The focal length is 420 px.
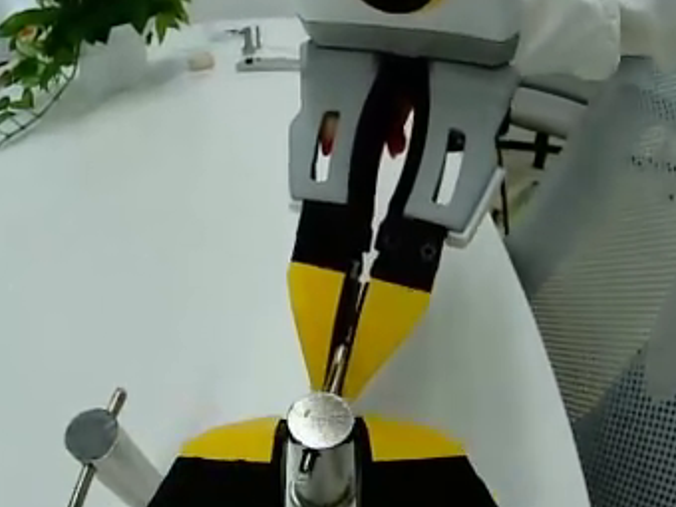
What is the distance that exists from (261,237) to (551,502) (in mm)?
246

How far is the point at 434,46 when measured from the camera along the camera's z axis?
126 millimetres

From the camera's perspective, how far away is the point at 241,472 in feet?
0.26

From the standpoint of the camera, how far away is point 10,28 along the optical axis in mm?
487

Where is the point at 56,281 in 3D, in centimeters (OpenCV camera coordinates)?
(-20.0, 2.2, 25.2)

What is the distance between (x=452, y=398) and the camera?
192 millimetres

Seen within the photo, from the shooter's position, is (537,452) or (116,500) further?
(537,452)

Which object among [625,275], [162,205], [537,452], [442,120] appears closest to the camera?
[442,120]

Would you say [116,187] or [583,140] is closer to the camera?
[583,140]

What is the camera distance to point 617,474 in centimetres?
16.6

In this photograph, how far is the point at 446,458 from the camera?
0.08 meters

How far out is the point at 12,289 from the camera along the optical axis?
0.24m

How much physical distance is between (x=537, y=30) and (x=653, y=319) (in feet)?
0.54

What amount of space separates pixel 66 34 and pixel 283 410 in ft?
2.25

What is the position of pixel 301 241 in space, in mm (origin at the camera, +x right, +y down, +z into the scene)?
(-13, -4, 145)

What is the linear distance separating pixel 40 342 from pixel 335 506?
0.641 ft

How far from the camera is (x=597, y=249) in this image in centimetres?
22.7

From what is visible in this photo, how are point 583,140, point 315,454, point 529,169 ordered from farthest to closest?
1. point 529,169
2. point 583,140
3. point 315,454

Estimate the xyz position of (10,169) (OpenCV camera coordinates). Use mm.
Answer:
(-420, -104, 414)

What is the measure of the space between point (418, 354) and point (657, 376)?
0.14 meters

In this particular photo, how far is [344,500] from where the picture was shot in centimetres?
14.5

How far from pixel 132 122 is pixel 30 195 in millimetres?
210
